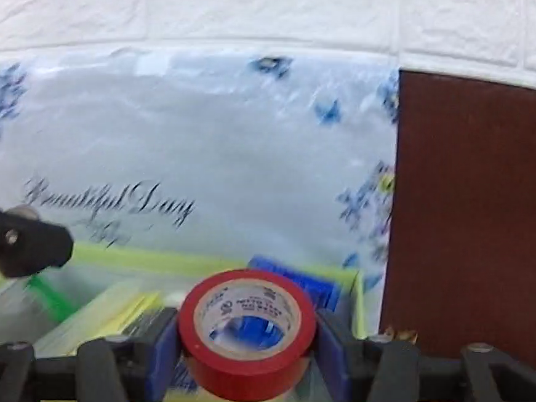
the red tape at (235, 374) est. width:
3.5 cm.
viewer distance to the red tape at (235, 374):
10.9 cm.
